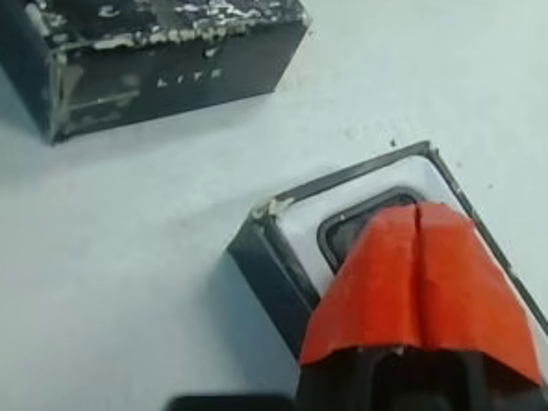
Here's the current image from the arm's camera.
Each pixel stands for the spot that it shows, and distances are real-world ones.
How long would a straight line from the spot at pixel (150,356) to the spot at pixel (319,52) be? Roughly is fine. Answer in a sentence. The distance from the spot at pixel (150,356) to the spot at pixel (319,52) is 4 inches.
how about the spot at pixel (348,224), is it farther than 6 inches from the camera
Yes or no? no
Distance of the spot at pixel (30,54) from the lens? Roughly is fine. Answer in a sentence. The z-distance from the camera to the spot at pixel (30,54) is 4 inches.
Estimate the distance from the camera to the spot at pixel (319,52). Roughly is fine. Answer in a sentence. The camera's distance to the spot at pixel (319,52) comes out to 7 inches.
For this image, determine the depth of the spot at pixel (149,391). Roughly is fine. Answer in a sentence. The spot at pixel (149,391) lies at roughly 4 inches from the camera.
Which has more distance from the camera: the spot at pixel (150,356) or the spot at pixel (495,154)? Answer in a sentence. Of the spot at pixel (495,154) and the spot at pixel (150,356), the one farther from the camera is the spot at pixel (495,154).
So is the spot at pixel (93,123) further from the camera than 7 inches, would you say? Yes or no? no
